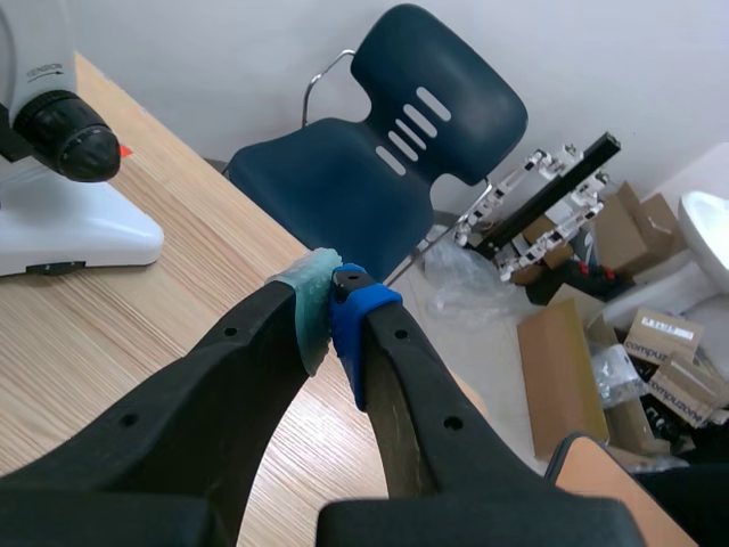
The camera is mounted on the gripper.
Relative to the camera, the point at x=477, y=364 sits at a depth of 1.7 metres.
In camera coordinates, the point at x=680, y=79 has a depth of 1.5 metres.
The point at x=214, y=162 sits 1.5 metres from the camera.
